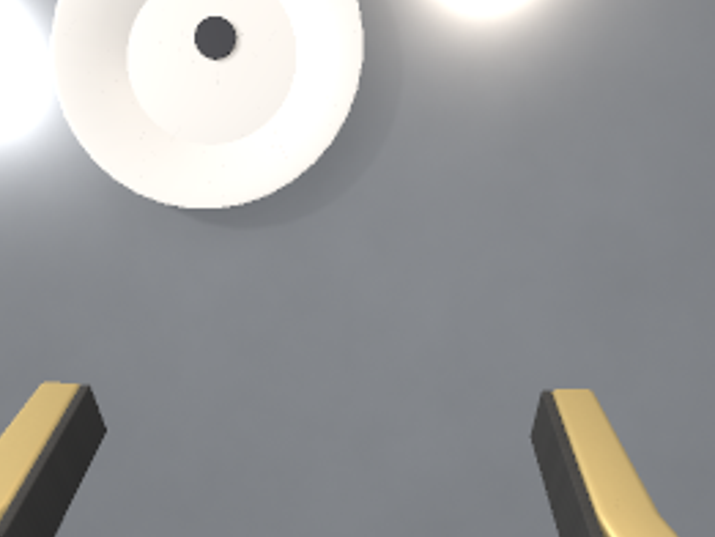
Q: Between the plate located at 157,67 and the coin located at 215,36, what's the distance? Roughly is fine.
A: roughly 38 mm
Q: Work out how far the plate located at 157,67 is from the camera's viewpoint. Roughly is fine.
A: roughly 342 mm
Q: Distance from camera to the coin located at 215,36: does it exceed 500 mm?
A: no
